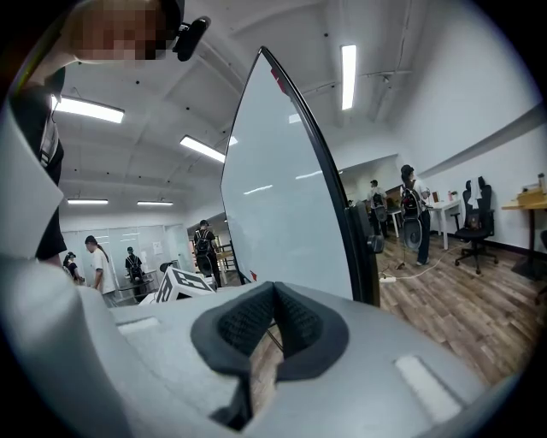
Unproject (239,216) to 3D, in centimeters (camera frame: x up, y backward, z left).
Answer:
(0.5, -73.2, 20.2)

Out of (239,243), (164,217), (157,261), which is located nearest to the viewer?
(239,243)

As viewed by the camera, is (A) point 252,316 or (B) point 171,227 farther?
(B) point 171,227

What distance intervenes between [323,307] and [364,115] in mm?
4506

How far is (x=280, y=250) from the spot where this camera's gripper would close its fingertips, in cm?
27.0

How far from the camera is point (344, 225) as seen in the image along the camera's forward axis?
18.0 centimetres

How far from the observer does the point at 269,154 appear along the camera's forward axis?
32.6cm

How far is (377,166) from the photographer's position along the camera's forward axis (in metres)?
2.920

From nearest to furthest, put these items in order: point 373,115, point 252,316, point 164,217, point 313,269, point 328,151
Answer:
point 252,316, point 328,151, point 313,269, point 373,115, point 164,217

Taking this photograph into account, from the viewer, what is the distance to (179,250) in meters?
4.295

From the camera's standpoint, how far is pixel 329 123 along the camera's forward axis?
9.583ft

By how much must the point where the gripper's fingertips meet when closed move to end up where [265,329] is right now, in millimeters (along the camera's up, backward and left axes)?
(-39, 20, 1)

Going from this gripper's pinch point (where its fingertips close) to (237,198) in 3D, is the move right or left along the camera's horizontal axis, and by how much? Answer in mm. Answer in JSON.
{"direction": "left", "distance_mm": 207}

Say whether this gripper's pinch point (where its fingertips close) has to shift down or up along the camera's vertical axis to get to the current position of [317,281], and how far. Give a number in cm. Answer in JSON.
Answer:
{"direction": "down", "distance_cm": 8.5}

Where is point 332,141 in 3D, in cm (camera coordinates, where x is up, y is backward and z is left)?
(217.7, -319.0, -163.8)

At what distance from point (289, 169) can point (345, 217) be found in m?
0.160

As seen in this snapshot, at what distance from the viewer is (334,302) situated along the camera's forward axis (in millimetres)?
68

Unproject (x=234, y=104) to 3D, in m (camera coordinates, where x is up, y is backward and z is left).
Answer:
(2.207, -1.978, 0.781)

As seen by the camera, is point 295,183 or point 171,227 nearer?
point 295,183

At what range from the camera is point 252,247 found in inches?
24.68

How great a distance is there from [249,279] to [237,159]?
0.780m

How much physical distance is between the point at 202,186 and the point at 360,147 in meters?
5.409

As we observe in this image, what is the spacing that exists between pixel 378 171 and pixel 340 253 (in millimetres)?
4163

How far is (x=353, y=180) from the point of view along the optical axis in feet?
11.029

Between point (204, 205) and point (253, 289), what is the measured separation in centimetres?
515.4

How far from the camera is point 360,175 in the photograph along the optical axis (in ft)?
10.647

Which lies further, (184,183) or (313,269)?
(184,183)
